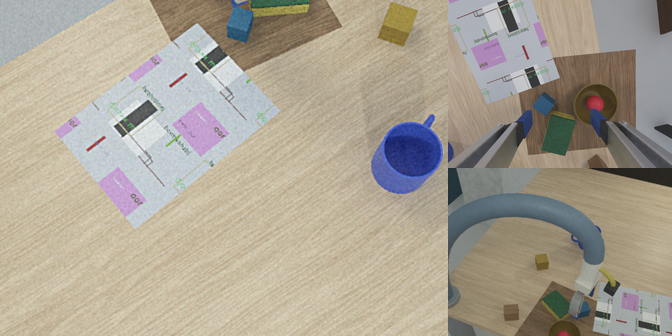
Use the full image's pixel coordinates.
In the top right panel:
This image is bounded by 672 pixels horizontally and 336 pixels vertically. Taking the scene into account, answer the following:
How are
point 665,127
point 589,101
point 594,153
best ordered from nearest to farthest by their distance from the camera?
point 589,101
point 594,153
point 665,127

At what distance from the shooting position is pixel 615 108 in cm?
21.1

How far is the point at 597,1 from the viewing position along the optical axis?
1.066 m

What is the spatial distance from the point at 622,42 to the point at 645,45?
11.61 inches

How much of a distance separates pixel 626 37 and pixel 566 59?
131.1cm

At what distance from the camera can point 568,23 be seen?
8.70 inches

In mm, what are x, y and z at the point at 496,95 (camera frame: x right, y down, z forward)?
(-169, 30, 238)

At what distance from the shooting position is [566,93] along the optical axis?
0.788ft

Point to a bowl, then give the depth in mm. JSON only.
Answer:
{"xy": [599, 92], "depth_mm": 233}

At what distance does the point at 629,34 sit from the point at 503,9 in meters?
1.419

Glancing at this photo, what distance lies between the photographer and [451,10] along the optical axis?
0.214 m

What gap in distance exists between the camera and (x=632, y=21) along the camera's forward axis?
3.593 feet

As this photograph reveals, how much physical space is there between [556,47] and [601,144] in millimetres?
300

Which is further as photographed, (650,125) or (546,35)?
(650,125)

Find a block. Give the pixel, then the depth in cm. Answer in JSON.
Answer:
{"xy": [544, 103], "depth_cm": 20.2}

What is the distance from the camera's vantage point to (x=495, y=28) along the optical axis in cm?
22.0

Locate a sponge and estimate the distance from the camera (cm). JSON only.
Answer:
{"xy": [558, 133], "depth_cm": 21.8}

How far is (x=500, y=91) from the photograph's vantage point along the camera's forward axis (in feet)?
0.778

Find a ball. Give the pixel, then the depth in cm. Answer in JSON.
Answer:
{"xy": [595, 103], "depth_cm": 20.1}

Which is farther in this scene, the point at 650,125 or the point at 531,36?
the point at 650,125

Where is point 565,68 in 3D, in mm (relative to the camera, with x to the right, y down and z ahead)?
(14, -41, 233)
